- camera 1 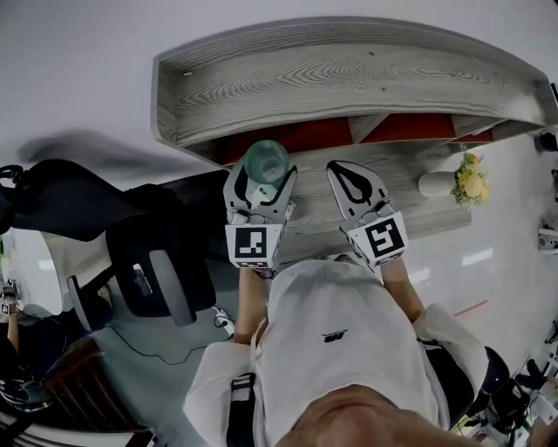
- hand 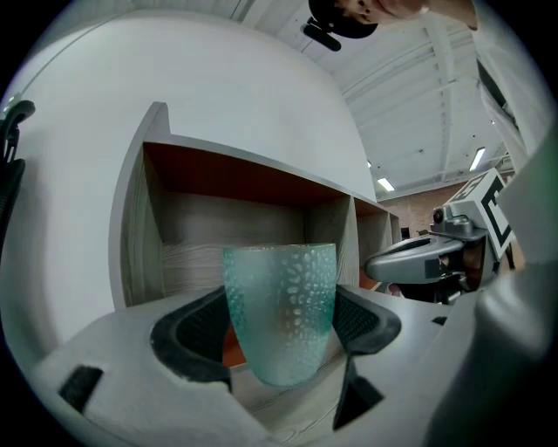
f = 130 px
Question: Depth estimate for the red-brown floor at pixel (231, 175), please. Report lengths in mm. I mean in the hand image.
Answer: approximately 147 millimetres

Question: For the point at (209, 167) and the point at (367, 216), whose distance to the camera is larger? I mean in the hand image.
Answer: the point at (367, 216)

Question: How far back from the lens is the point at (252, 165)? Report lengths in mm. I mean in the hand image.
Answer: approximately 130 millimetres

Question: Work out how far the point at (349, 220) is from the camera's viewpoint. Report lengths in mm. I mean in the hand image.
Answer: approximately 229 millimetres

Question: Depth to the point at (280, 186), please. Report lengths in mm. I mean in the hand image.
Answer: approximately 189 millimetres

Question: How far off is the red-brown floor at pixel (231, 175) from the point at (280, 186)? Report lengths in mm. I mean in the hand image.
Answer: approximately 72 millimetres

